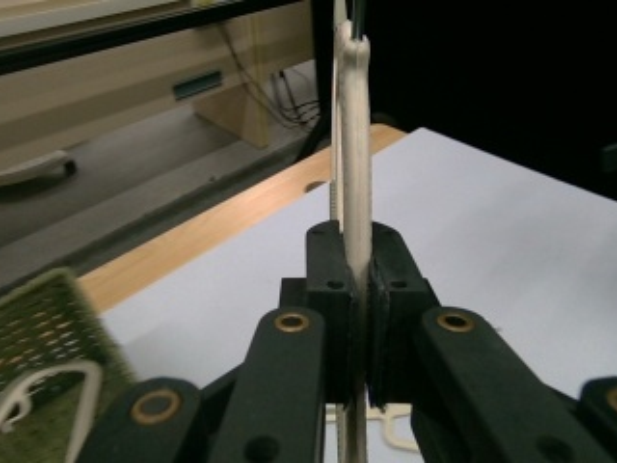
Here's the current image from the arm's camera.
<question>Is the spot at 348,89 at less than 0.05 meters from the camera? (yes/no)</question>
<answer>No.</answer>
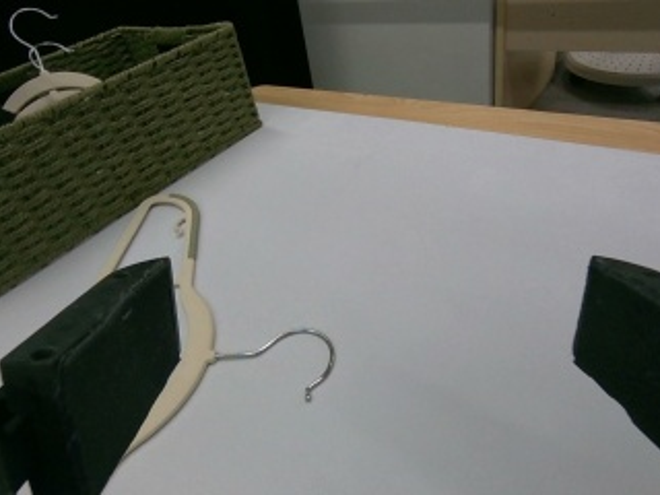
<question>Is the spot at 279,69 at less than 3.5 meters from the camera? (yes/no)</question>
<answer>Yes.</answer>
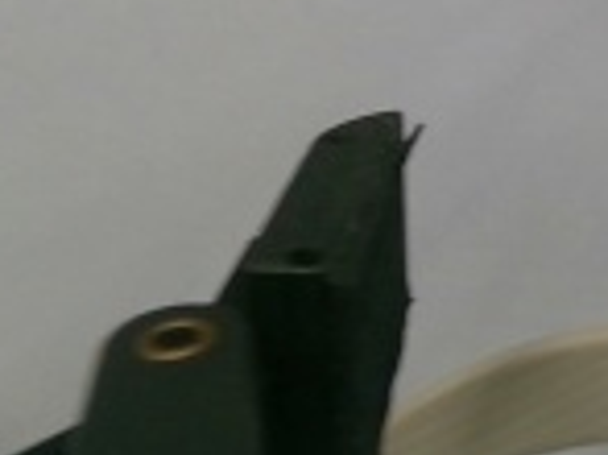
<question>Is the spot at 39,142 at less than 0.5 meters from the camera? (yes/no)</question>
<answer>Yes.</answer>
